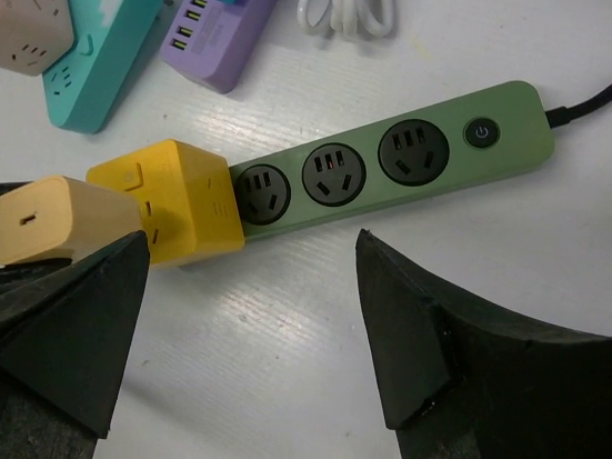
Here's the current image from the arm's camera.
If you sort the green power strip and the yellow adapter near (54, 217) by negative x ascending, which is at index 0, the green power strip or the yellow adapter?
the green power strip
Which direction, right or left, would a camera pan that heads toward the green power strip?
right
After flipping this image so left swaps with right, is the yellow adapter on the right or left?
right
